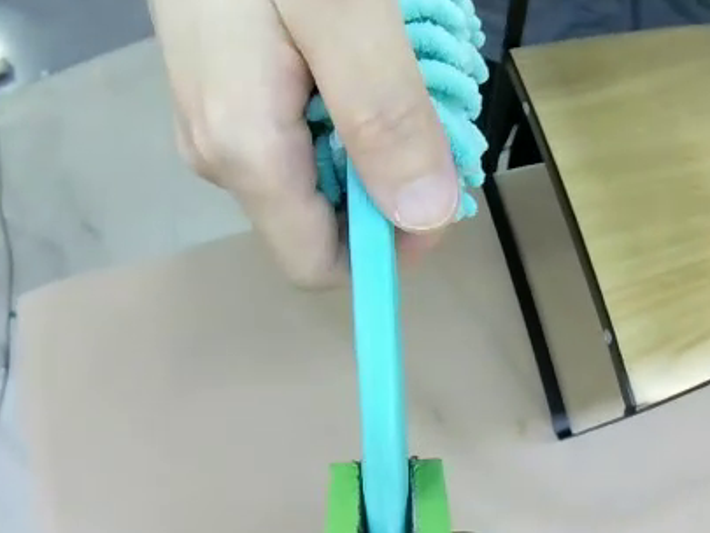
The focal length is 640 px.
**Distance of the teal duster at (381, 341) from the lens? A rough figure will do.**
13cm

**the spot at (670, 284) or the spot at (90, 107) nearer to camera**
the spot at (670, 284)

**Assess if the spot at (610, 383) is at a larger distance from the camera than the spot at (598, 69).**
yes

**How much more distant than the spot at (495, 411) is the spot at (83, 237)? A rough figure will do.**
113cm

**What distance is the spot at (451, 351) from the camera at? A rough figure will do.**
44cm

